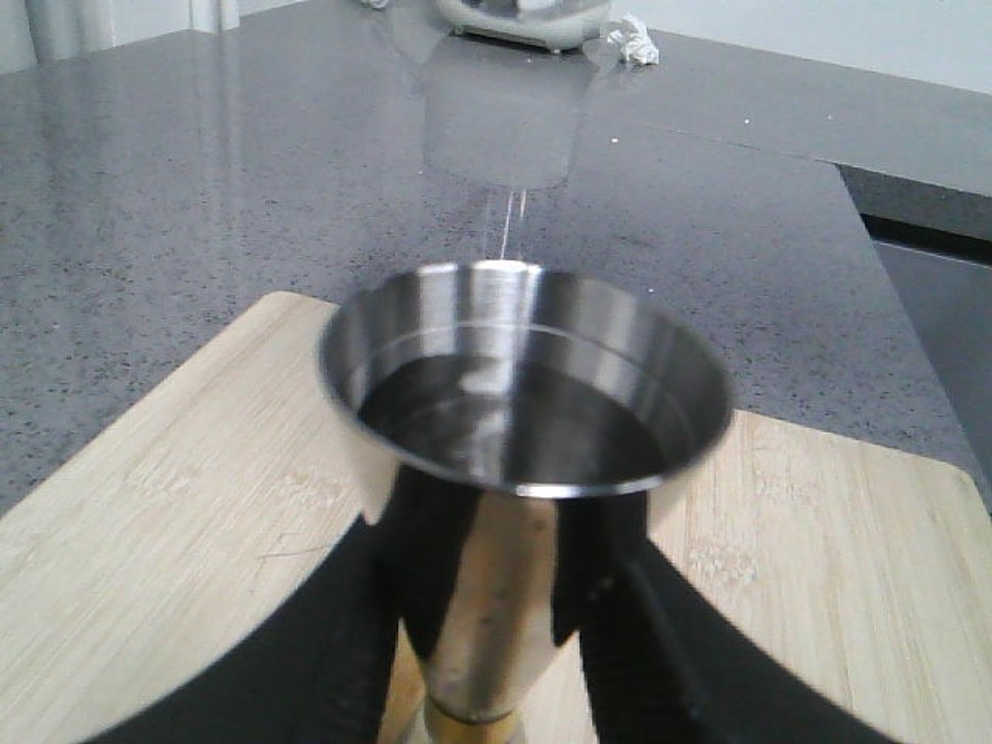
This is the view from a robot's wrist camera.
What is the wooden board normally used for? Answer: It is normally used as a surface for cutting food.
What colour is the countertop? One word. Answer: Grey
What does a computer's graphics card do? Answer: Renders images for display
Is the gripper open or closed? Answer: Closed around a metal cup
